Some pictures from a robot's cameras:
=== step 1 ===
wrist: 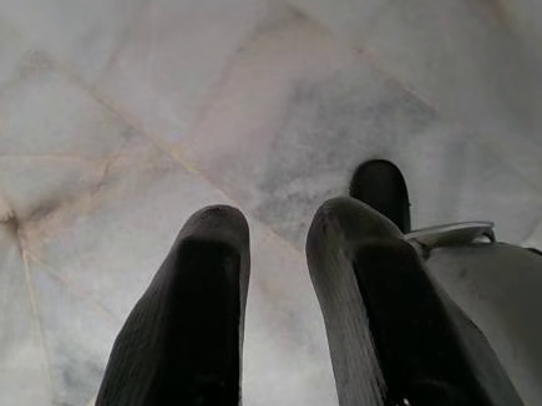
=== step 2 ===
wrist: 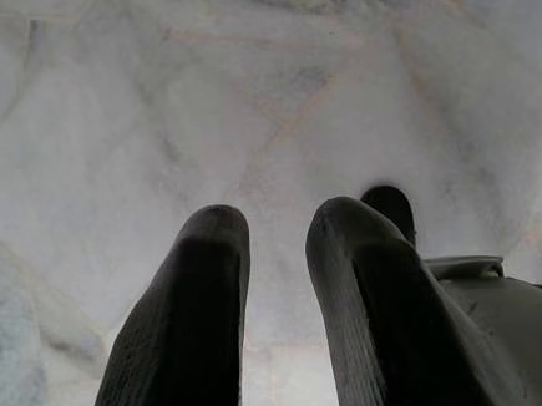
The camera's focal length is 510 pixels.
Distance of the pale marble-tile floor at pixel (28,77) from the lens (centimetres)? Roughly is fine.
Approximately 69 centimetres.

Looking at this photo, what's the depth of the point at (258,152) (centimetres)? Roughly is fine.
Approximately 66 centimetres.

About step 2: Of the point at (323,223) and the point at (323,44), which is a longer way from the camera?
The point at (323,44).

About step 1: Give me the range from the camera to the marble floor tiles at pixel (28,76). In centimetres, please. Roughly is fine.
Approximately 68 centimetres.

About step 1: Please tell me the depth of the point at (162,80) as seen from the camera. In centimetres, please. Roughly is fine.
Approximately 66 centimetres.

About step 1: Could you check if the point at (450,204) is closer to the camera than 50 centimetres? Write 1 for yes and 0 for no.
0

